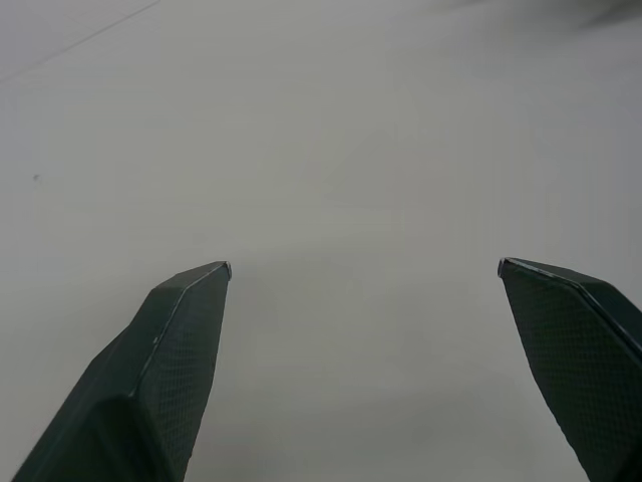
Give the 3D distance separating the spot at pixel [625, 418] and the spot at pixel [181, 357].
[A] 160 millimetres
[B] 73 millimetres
[B] 73 millimetres

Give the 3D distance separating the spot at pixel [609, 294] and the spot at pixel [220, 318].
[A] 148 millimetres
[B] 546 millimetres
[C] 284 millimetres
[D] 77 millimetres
[D] 77 millimetres

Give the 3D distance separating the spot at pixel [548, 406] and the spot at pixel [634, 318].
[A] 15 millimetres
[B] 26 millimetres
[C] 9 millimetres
[B] 26 millimetres

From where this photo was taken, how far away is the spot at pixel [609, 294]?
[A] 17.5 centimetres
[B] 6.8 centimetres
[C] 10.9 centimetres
[B] 6.8 centimetres

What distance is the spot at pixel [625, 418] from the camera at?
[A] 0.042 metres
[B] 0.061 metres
[B] 0.061 metres

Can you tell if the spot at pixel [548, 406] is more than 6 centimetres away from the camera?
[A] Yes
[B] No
[A] Yes

